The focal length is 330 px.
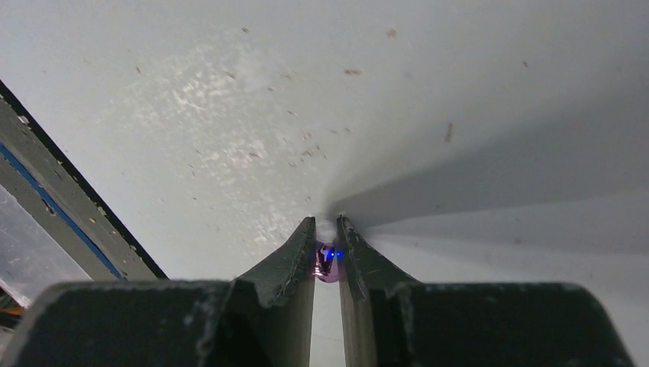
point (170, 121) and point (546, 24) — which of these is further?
point (170, 121)

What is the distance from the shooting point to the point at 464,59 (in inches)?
3.69

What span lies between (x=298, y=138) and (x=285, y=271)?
6.5cm

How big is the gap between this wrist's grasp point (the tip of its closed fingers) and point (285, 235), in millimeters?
34

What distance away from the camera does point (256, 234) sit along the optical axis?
183 millimetres

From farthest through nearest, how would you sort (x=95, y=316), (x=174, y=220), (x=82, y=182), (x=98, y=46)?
(x=82, y=182), (x=174, y=220), (x=98, y=46), (x=95, y=316)

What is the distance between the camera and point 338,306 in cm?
19.1

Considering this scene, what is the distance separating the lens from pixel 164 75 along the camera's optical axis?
144mm

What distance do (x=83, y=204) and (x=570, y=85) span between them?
302 millimetres

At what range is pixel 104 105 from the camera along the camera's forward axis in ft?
0.571

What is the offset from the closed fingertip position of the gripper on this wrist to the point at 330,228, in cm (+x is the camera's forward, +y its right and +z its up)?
(0.7, 0.2, -0.3)

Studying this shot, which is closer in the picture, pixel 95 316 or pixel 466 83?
pixel 95 316

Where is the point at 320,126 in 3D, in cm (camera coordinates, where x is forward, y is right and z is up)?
(12.6, -0.3, 2.2)

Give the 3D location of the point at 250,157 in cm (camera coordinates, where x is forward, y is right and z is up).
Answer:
(15.2, -3.5, 1.2)

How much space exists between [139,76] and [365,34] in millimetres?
111

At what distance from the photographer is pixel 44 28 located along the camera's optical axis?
0.159m

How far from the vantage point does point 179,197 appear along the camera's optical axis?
194 mm

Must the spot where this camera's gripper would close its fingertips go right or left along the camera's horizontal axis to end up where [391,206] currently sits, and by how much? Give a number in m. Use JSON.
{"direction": "right", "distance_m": 0.027}

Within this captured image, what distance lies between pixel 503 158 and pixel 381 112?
42 millimetres

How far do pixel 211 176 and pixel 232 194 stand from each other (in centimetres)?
1.4

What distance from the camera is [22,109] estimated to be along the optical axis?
21.1cm

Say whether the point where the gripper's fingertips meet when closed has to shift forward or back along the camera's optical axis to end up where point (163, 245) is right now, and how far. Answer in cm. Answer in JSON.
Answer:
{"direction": "forward", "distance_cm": 8.8}

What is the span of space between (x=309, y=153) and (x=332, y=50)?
43 mm

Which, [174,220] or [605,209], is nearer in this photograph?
[605,209]

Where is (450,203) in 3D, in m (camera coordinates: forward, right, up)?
(0.122, 0.046, -0.007)

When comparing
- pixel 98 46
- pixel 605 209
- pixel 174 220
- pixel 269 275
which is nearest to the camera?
pixel 269 275

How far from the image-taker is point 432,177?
0.119m
